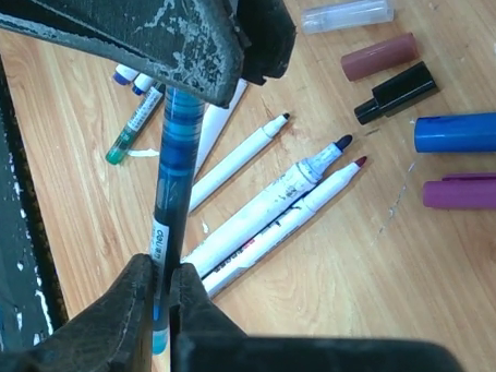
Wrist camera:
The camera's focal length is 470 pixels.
Along the approach axis only, how far from the fingertips to the blue pen at pixel (179, 145), in inches? Answer: 0.2 inches
How far ahead of your fingertips is the purple cap at pixel (474, 189), counting only the way the gripper faces, in inches? Answer: 1.6 inches
Side offset from my fingertips to the blue pen at pixel (179, 145), in inches? Answer: 0.2 inches to the right
Tool tip moves 6 inches along its heading. Still short of the blue cap at pixel (461, 133) afterwards? Reply YES or NO. Answer: NO
